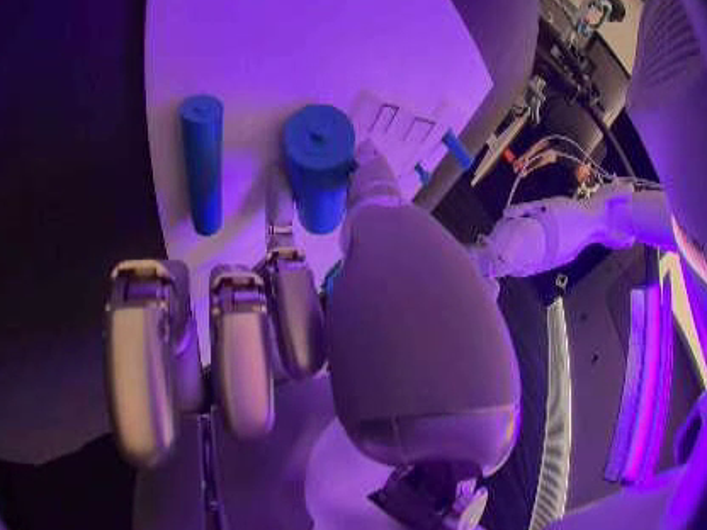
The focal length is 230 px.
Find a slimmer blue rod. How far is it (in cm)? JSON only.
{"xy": [204, 163], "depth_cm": 7.0}
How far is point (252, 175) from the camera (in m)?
0.11
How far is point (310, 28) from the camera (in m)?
0.08
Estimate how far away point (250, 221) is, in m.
0.14
